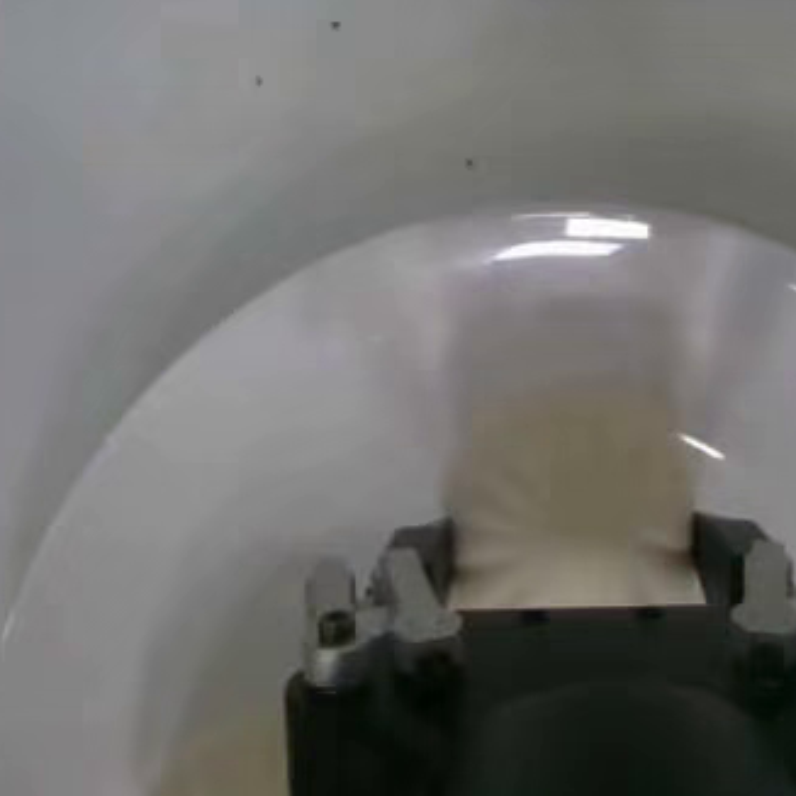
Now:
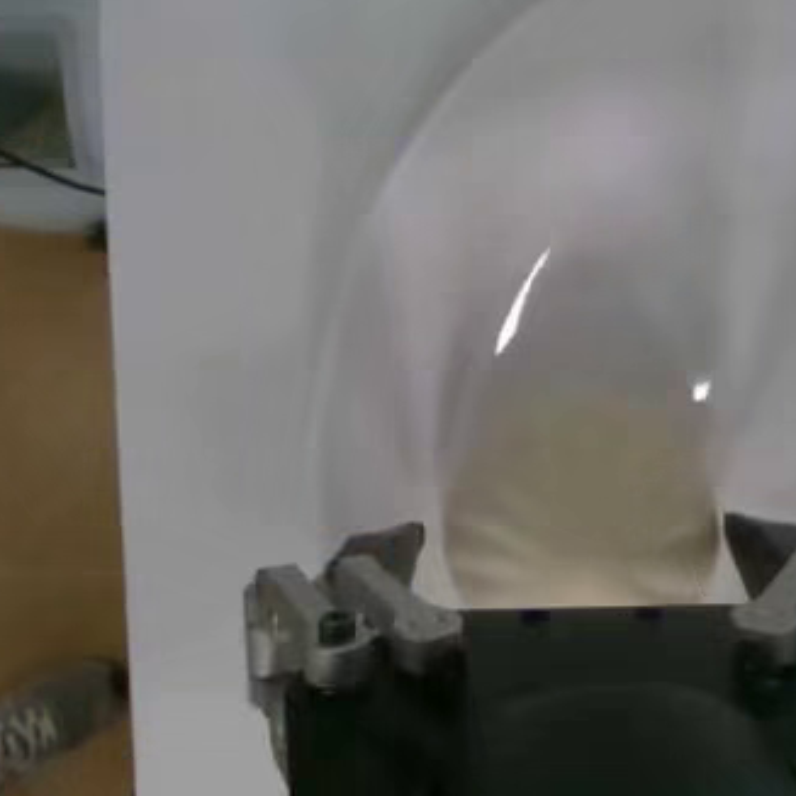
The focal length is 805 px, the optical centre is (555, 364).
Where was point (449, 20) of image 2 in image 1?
[164, 308]
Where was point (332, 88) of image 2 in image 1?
[40, 376]
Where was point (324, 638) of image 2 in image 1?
on the gripper
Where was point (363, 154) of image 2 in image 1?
[72, 442]
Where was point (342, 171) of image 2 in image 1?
[48, 460]
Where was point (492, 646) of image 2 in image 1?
on the gripper
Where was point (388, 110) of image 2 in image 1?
[99, 397]
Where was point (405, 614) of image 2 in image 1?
on the gripper
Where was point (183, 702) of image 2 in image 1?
out of view
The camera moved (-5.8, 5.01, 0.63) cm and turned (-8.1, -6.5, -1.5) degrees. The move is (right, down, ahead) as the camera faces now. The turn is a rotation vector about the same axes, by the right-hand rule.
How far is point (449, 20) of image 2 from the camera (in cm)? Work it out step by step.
Same point in image 1: (164, 308)
Lens distortion: small
Without the rotation = (164, 308) rotated by (8.1, 6.5, 1.5) degrees = (268, 188)
Disparity in x = 268 - 449 = -181 px
Pixels from centre = 268 - 555 = -287 px
Depth = (focal length × move right - pixels from centre × move ahead) / disparity = (805 × (-5.8) - (-287) × 0.63) / (-181) = (-4669 - (-180.81)) / (-181) = -4488.19 / (-181) = 24.8 cm
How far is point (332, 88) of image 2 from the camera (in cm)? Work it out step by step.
Same point in image 1: (40, 376)
Lens distortion: small
Without the rotation = (40, 376) rotated by (8.1, 6.5, 1.5) degrees = (158, 253)
Disparity in x = 158 - 332 = -174 px
Pixels from centre = 158 - 555 = -397 px
Depth = (focal length × move right - pixels from centre × move ahead) / disparity = (805 × (-5.8) - (-397) × 0.63) / (-174) = (-4669 - (-250.11)) / (-174) = -4418.89 / (-174) = 25.4 cm
